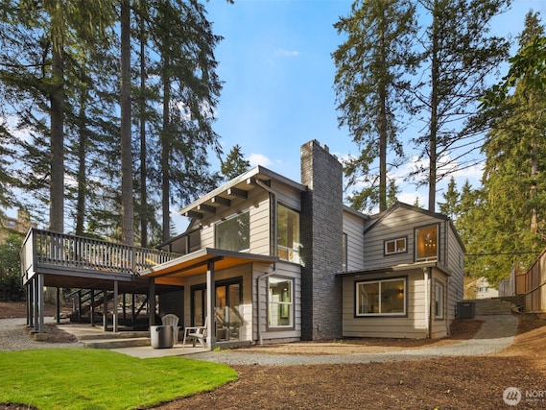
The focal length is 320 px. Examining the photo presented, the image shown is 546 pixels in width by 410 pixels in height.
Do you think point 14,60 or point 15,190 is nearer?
point 14,60

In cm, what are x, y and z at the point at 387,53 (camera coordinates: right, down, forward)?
(593, -785, 1652)

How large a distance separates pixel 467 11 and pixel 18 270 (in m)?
27.4

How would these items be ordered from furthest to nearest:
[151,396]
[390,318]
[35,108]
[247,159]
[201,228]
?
[247,159] > [35,108] > [201,228] > [390,318] > [151,396]

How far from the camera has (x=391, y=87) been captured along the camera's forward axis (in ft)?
55.3

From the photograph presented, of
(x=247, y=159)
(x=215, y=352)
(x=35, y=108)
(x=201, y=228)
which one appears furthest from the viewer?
(x=247, y=159)

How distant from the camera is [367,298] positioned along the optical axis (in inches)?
443

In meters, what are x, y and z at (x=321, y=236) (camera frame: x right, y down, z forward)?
(1.73, 1.11, 11.29)

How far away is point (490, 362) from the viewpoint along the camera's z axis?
17.3 feet

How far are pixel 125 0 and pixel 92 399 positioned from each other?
1535cm

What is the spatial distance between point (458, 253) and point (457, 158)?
4.65m

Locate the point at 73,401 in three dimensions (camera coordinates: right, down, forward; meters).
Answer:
(-2.23, 2.21, 3.70)

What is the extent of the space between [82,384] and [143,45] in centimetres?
1801

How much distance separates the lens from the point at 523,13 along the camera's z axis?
1785 centimetres

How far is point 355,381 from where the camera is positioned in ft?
14.1

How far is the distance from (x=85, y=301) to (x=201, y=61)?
13.9 meters

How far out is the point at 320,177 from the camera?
1153cm

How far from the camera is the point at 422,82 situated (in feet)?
52.4

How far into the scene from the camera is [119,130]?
1897cm

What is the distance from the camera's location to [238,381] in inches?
179

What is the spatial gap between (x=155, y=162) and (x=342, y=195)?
13.0 m
